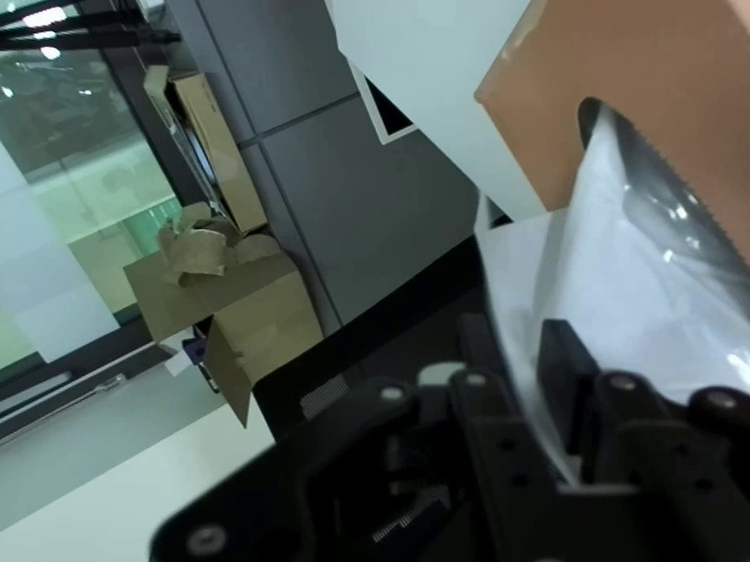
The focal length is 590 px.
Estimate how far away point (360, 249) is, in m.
1.45
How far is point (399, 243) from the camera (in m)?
1.49
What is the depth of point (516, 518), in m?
0.08
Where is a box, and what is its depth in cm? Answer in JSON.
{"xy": [181, 95], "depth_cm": 114.5}
